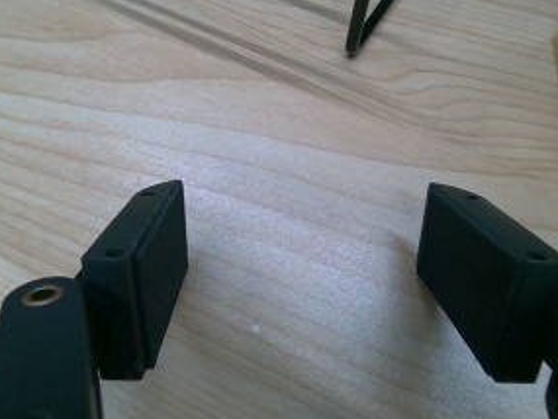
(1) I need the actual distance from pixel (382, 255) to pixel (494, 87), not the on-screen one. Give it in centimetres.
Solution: 7 cm
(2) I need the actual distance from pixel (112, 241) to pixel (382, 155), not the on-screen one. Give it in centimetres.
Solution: 8 cm
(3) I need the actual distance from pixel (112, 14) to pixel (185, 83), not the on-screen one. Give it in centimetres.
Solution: 4 cm
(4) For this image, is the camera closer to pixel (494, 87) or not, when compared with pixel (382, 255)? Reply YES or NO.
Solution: NO
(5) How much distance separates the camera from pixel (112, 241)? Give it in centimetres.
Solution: 7 cm
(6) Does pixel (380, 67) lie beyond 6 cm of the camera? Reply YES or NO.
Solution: YES
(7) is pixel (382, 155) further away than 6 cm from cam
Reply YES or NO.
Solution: YES
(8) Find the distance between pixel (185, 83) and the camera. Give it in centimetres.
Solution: 14 cm
